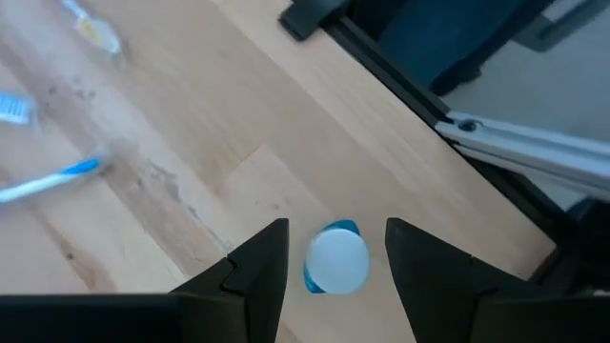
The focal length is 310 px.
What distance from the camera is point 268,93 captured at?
0.216 m

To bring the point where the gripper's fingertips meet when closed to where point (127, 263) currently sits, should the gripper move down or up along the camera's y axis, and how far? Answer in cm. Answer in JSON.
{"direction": "down", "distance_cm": 3.6}

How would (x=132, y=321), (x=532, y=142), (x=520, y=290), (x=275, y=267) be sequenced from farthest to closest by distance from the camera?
1. (x=532, y=142)
2. (x=275, y=267)
3. (x=520, y=290)
4. (x=132, y=321)

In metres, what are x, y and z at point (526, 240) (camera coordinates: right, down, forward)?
(0.142, 0.043, 0.197)

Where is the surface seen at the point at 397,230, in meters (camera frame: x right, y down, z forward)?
(0.028, 0.017, 0.094)

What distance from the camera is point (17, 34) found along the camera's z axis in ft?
0.729

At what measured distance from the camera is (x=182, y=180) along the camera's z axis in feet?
0.662

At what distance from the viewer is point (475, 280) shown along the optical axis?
0.063 m

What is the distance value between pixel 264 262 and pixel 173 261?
144 mm

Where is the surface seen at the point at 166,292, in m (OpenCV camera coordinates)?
(-0.087, 0.073, 0.189)

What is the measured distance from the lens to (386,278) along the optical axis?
19.1cm

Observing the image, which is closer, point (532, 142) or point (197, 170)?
point (532, 142)

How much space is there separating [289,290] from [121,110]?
0.544ft

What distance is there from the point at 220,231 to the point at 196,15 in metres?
0.160

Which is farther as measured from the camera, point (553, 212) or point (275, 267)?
point (553, 212)

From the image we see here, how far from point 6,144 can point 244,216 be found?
169 mm

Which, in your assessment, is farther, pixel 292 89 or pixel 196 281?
pixel 292 89

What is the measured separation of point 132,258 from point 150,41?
0.501 ft

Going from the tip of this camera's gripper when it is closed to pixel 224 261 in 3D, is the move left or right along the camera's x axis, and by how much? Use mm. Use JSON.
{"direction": "left", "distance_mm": 30}

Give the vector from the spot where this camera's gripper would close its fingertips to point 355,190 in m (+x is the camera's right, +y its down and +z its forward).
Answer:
(0.021, -0.009, 0.093)

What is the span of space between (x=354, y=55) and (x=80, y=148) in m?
0.199

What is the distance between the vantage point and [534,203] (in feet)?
0.657

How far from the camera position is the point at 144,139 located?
207 mm

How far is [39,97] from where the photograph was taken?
21.3cm

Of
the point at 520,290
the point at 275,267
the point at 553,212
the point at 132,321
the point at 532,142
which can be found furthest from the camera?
the point at 553,212

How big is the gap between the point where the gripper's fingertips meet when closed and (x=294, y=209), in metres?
0.092

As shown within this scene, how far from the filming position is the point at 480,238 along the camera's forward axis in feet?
0.648
